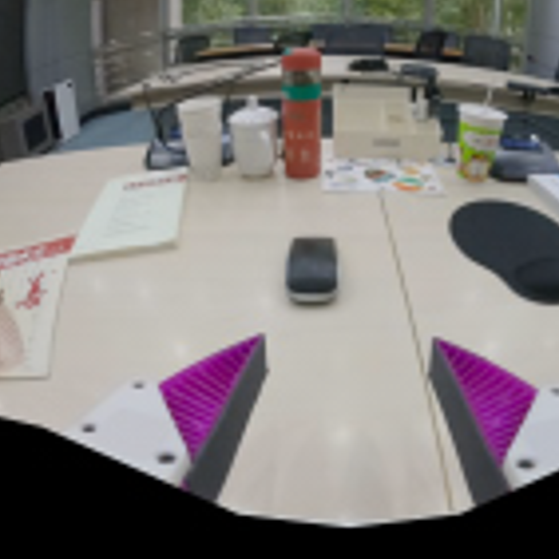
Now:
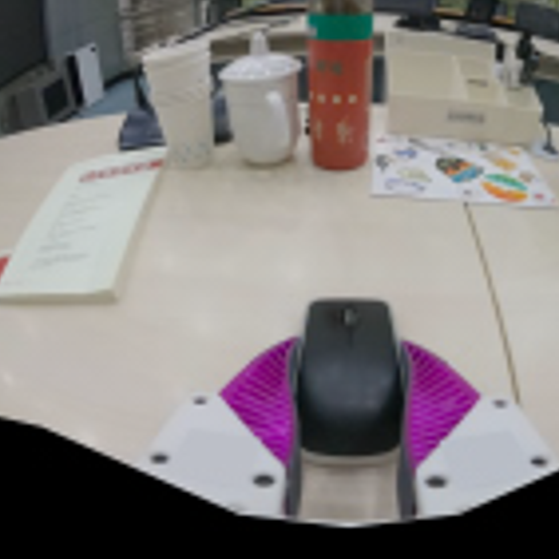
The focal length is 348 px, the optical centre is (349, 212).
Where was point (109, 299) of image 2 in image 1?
[170, 247]
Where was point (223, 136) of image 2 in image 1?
[228, 160]
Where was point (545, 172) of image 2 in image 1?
[440, 174]
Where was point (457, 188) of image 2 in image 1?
[376, 186]
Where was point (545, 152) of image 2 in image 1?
[446, 162]
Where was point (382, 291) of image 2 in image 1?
[331, 233]
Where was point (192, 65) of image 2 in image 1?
[210, 114]
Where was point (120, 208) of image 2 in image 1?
[165, 202]
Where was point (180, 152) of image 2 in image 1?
[201, 170]
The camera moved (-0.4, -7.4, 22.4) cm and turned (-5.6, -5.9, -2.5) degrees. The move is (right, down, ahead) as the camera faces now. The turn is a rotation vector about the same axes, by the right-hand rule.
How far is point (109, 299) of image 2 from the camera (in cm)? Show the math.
Same point in image 1: (170, 247)
Lens distortion: too large to triangulate
Depth: about 21.8 cm
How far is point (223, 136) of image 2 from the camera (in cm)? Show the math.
Same point in image 1: (228, 160)
Lens distortion: too large to triangulate
Depth: about 43.2 cm
